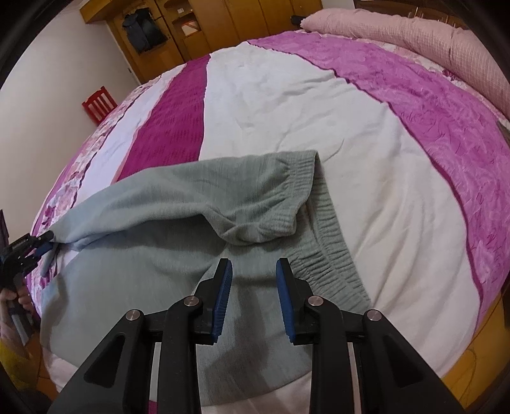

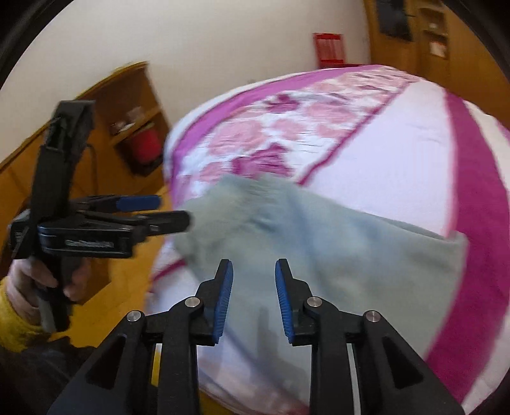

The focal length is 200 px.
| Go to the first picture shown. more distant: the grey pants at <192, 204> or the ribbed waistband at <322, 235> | grey pants |
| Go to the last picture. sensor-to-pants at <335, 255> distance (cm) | 17.4 |
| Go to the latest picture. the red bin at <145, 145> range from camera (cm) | 108.7 |
